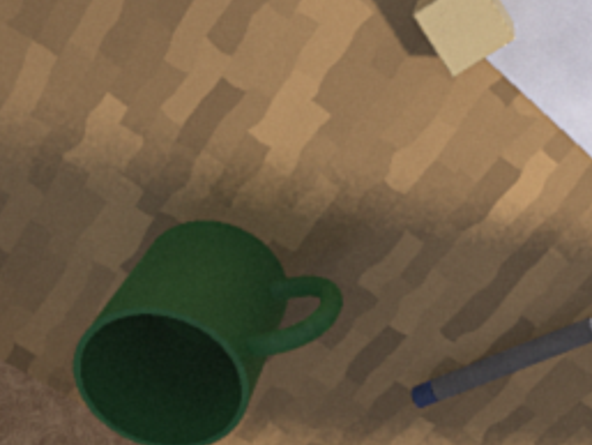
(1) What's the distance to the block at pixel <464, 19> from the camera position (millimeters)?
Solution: 333 mm
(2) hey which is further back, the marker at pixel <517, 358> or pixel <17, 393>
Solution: pixel <17, 393>
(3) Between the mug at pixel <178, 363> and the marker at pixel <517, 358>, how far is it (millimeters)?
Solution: 167 mm
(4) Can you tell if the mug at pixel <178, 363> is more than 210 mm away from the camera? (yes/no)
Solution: yes
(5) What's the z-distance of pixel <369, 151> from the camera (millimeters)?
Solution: 397 mm
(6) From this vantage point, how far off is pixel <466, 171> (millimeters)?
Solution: 392 mm
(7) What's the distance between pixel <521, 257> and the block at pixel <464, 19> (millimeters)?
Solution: 126 mm
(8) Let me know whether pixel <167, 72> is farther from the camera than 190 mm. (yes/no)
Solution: yes
